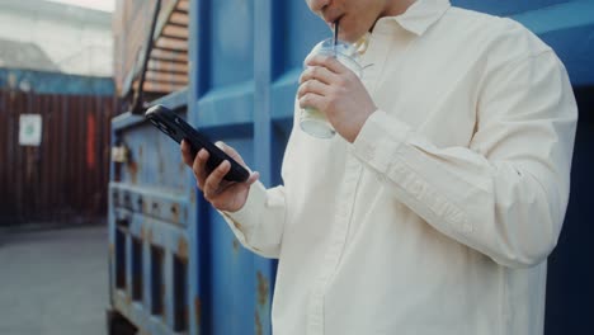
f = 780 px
The estimated length of the clear plastic cup is 115 millimetres.
The maximum extent of the smartphone is roughly 155 millimetres.
Between the clear plastic cup at (315, 116) and the smartphone at (194, 141), the distance is 174 millimetres.
